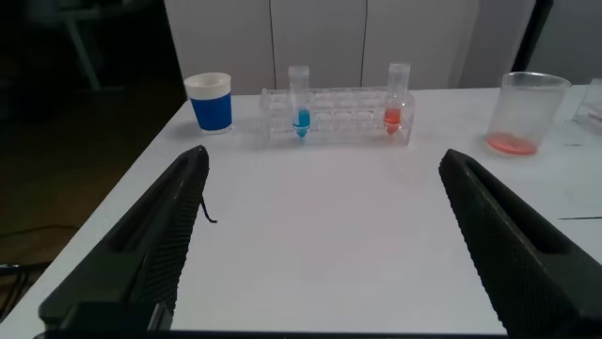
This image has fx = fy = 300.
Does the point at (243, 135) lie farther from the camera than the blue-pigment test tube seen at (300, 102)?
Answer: Yep.
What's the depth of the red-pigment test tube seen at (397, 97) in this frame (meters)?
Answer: Roughly 0.472m.
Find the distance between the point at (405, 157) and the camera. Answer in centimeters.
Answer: Roughly 45.7cm.
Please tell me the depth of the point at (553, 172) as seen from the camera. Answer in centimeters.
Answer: Roughly 41.4cm.
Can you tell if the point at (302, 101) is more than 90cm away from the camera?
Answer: Nope.
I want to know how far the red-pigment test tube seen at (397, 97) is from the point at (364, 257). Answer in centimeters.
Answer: Roughly 27.3cm.
